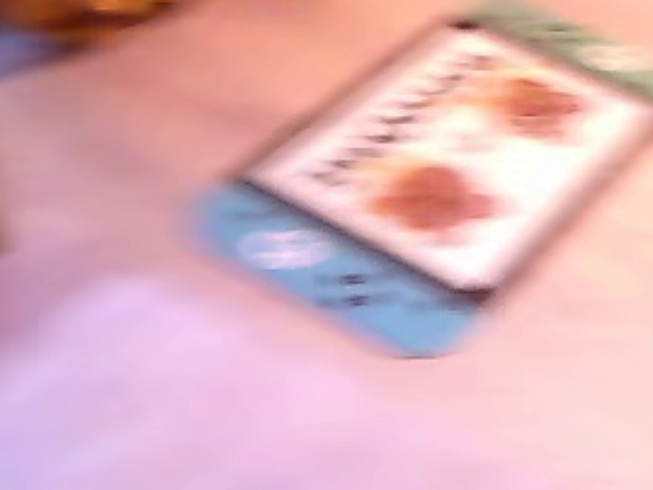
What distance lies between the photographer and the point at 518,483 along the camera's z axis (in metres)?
0.37

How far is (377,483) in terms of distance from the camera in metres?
0.36

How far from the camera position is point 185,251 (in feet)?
1.46

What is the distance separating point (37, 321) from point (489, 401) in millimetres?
167

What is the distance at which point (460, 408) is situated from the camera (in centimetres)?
39.1

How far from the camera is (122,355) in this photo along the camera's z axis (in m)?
0.40

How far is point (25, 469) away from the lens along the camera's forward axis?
14.30 inches

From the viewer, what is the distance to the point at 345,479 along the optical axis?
1.201ft

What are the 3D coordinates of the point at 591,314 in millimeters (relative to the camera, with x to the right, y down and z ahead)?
(107, 28, 433)

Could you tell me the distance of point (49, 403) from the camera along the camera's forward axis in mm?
383

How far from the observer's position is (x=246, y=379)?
39.6cm

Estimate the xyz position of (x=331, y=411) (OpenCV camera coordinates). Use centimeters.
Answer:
(0.2, 5.9, 38.7)

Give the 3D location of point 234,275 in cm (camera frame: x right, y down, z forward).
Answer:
(-3.6, 1.2, 43.5)
